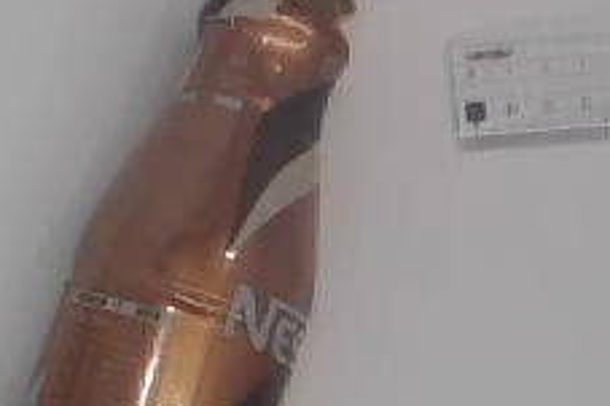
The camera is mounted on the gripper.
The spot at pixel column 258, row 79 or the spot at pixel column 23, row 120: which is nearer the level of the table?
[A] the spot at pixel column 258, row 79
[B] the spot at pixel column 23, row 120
[B]
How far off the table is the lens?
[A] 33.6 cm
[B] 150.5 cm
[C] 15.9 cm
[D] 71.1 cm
[A]
